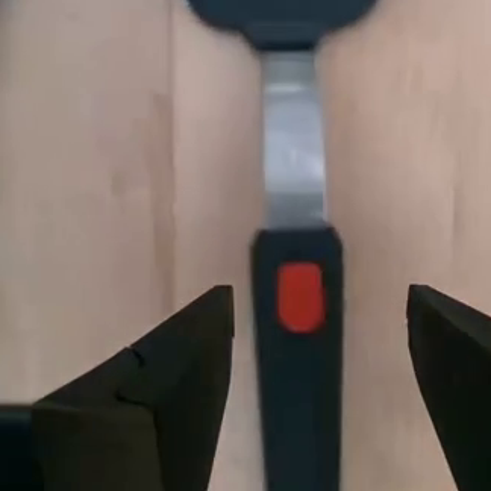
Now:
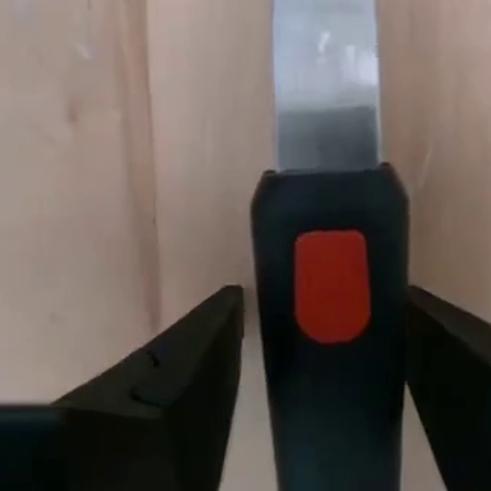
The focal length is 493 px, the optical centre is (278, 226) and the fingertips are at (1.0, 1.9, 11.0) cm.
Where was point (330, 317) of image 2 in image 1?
[299, 317]
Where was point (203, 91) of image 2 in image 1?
[212, 172]
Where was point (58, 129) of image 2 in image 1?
[106, 195]
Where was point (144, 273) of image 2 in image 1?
[163, 289]
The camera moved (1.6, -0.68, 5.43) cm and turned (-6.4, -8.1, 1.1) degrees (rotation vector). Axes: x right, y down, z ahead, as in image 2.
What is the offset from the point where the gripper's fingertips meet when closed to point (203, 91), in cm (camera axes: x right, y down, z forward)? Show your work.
In image 1: (212, 172)
Lens distortion: small
With the camera's turn undone = (212, 172) rotated by (6.4, 8.1, -1.1) degrees = (280, 117)
Shift in x = 280 - 203 = 77 px
Pixels from centre = 280 - 278 = 2 px
Depth = (focal length * move right - pixels from centre * move ahead) / shift = (493 * 1.6 - 2 * 5.43) / 77 = (788.8 - 10.86) / 77 = 777.94 / 77 = 10.1 cm
Right of the camera = (x - centre x) * depth / focal length = (203 - 278) * 10.1 / 493 = -1.5 cm
Down from the camera = (y - centre y) * depth / focal length = (91 - 226) * 10.1 / 493 = -2.8 cm
From the fingertips = (right, down, depth) - fingertips = (-1.5, -2.8, 10.1) - (1.0, 1.9, 11.0) = (-2.5, -4.7, -0.9) cm
Would closing now pinch that exact spot? no
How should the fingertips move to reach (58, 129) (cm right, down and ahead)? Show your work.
In image 1: (106, 195)
Lens distortion: small
With the camera's turn undone = (106, 195) rotated by (6.4, 8.1, -1.1) degrees = (178, 144)
Shift in x = 178 - 58 = 120 px
Pixels from centre = 178 - 278 = -100 px
Depth = (focal length * move right - pixels from centre * move ahead) / shift = (493 * 1.6 - (-100) * 5.43) / 120 = (788.8 - (-543)) / 120 = 1331.8 / 120 = 11.1 cm
Right of the camera = (x - centre x) * depth / focal length = (58 - 278) * 11.1 / 493 = -5.0 cm
Down from the camera = (y - centre y) * depth / focal length = (129 - 226) * 11.1 / 493 = -2.2 cm
From the fingertips = (right, down, depth) - fingertips = (-5.0, -2.2, 11.1) - (1.0, 1.9, 11.0) = (-6.0, -4.1, 0.1) cm
Would closing now pinch that exact spot? no
